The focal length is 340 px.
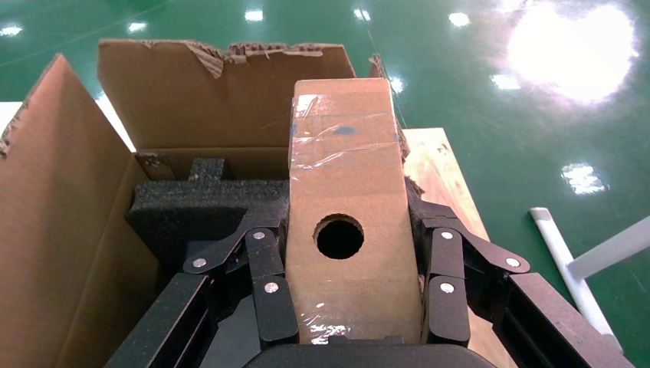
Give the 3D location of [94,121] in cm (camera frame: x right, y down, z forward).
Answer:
(-24.7, -7.0, 35.2)

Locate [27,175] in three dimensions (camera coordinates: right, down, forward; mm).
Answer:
(-239, -9, 264)

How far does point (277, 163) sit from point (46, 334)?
30.8 cm

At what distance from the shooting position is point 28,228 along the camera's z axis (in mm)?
262

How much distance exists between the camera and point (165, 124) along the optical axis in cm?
41.2

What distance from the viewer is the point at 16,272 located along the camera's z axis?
250mm

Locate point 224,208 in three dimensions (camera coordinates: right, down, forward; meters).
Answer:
(-0.126, 0.026, 0.411)

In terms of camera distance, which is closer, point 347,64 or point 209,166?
point 347,64

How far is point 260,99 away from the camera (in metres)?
0.389

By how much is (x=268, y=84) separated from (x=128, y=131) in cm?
19.4

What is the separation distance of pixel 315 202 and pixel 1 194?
254 mm

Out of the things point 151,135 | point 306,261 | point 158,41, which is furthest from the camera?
point 151,135

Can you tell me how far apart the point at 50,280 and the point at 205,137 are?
0.225m

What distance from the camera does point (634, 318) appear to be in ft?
4.262

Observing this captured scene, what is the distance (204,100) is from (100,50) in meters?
0.107

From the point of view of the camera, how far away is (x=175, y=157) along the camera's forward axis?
458 mm

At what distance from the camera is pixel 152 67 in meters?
0.346

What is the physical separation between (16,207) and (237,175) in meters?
0.267

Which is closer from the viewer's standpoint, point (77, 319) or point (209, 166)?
point (77, 319)

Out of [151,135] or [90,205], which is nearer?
[90,205]

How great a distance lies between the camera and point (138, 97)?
37.6cm

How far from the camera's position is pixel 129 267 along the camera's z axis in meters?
0.408

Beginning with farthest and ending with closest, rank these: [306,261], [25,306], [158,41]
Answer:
1. [158,41]
2. [25,306]
3. [306,261]
